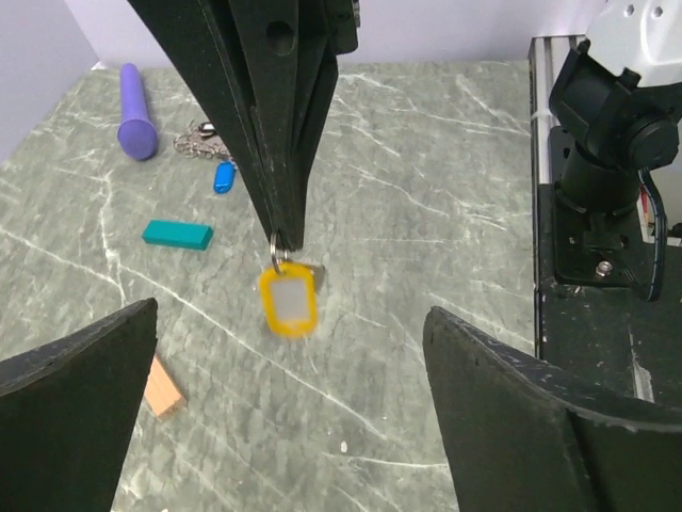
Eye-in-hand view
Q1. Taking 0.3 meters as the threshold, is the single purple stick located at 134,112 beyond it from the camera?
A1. yes

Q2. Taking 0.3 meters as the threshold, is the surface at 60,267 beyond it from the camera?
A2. yes

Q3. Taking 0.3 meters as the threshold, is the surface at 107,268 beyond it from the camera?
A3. yes

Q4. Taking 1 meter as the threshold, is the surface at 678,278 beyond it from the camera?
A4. no

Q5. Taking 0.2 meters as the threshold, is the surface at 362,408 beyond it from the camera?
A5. yes

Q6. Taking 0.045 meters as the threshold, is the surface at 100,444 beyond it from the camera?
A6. yes

